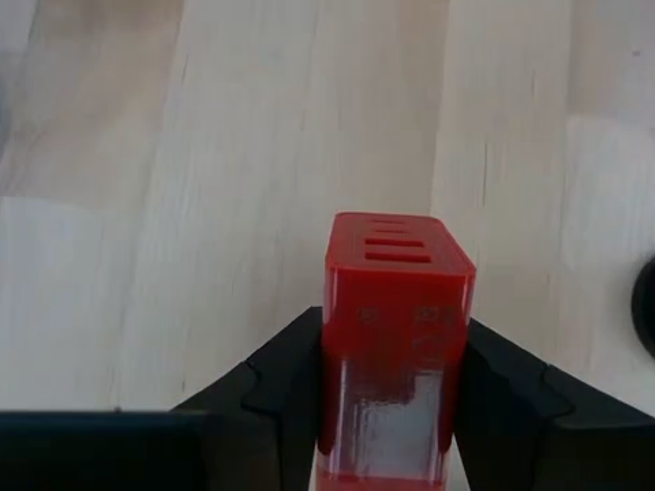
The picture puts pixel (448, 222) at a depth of 14.8 cm.
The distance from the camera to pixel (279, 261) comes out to 14.3 cm.
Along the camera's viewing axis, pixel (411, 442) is 8.2 cm out.
